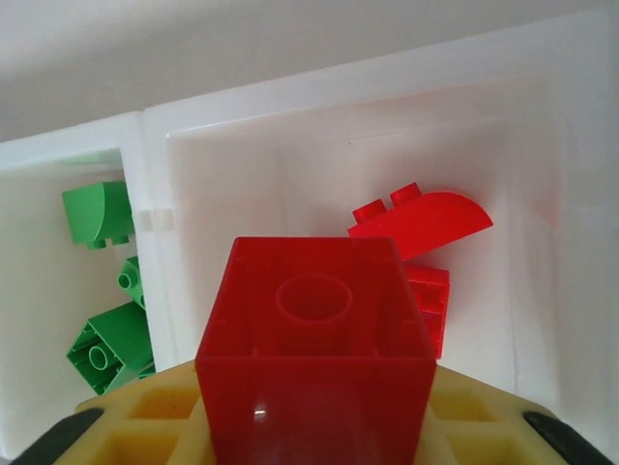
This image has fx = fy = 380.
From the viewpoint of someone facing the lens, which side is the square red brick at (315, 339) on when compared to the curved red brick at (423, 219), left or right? right
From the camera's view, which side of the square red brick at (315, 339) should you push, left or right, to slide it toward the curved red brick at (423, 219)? left
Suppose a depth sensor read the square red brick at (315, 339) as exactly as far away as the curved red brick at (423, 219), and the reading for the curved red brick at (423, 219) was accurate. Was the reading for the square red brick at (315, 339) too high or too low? too high
